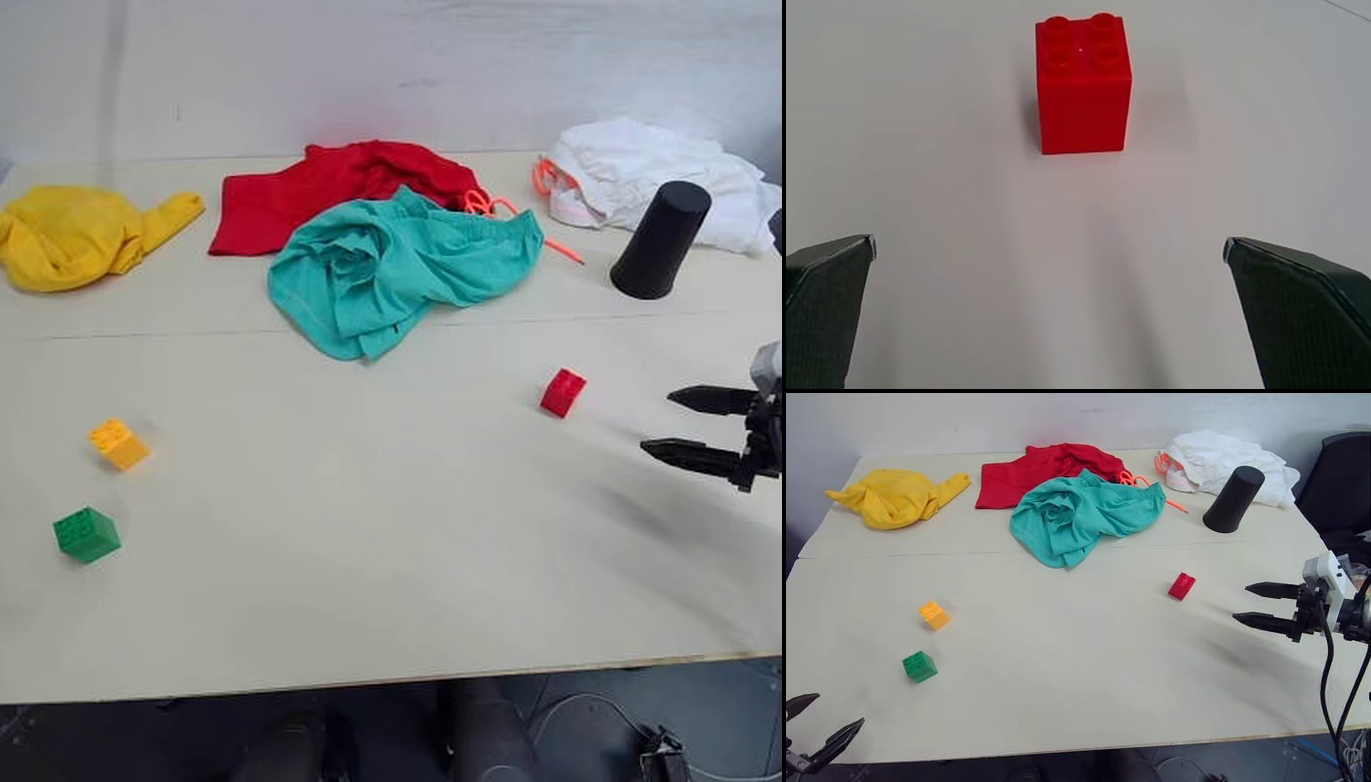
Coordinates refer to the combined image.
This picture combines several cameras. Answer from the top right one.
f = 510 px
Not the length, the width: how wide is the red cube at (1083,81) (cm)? I'd put it at 3.0 cm.
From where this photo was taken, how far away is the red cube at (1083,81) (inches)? Somewhere near 6.4 in.
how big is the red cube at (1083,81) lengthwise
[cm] Around 4.6 cm, longest side.
